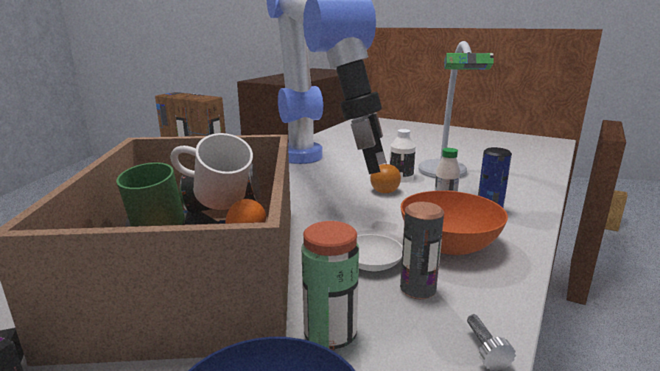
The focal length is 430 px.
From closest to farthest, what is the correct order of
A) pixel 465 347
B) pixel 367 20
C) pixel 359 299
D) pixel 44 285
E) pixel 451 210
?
1. pixel 44 285
2. pixel 465 347
3. pixel 359 299
4. pixel 367 20
5. pixel 451 210

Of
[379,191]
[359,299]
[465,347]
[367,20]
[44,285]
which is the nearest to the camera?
[44,285]

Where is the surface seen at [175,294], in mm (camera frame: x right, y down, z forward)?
(-173, 122, 486)

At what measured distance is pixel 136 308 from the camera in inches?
19.28

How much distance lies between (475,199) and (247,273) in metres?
0.50

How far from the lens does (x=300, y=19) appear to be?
35.78 inches

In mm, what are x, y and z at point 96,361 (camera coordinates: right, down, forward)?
(-275, 207, 512)

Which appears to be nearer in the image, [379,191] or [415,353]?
[415,353]

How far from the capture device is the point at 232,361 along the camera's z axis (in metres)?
0.45

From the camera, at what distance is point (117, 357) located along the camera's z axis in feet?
1.68

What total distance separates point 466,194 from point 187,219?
1.672ft

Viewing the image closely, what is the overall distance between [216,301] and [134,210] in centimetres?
23.3

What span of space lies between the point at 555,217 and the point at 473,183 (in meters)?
0.22

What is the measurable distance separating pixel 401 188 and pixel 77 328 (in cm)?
72.4

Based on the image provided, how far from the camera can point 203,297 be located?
49.0cm

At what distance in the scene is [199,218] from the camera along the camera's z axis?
73.4 cm

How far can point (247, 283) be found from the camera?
1.600 ft

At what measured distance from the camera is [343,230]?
20.05 inches

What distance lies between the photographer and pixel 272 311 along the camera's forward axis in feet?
1.65

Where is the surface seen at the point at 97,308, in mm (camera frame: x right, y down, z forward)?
(-260, 137, 486)

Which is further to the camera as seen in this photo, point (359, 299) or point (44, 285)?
point (359, 299)

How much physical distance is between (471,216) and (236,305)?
0.50 m

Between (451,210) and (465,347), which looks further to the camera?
(451,210)
